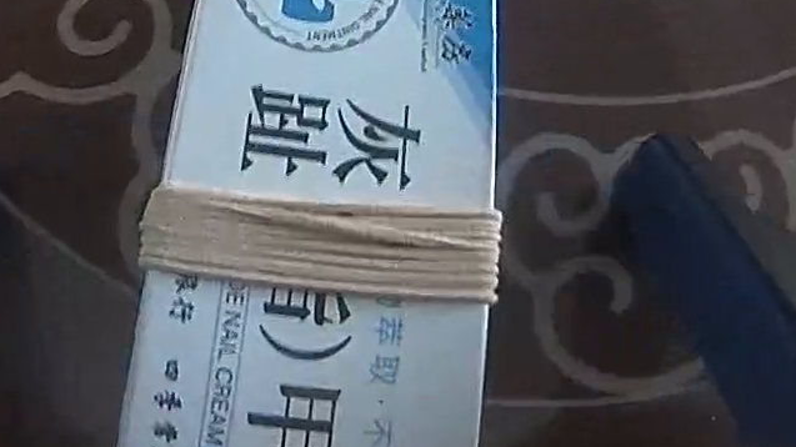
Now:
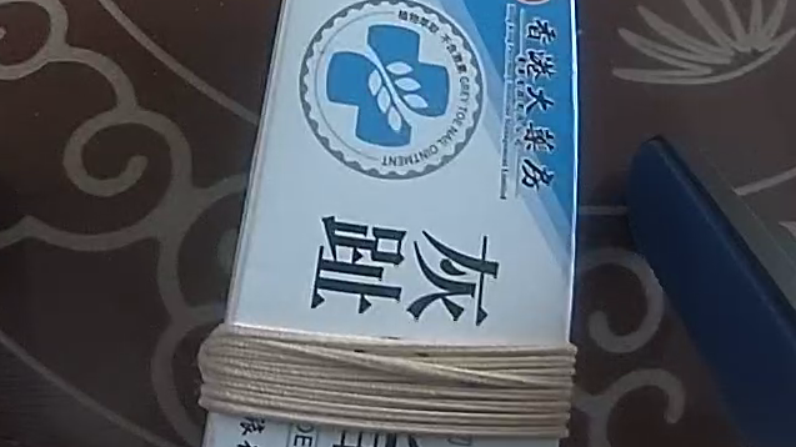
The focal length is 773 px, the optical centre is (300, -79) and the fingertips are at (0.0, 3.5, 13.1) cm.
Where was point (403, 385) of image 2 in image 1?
[330, 243]
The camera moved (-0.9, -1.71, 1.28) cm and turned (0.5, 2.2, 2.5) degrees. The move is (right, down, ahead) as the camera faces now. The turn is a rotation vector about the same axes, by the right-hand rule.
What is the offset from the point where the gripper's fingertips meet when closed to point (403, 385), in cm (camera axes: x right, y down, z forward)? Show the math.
Match in image 1: (330, 243)
Lens distortion: too large to triangulate
Depth ≈ 7.3 cm
Right of the camera ≈ 1.1 cm
Down from the camera ≈ 5.0 cm
Offset = (right, down, depth) - fingertips = (1.1, 5.0, 7.3) - (0.0, 3.5, 13.1) = (1.1, 1.5, -5.8) cm
Between the fingers? no
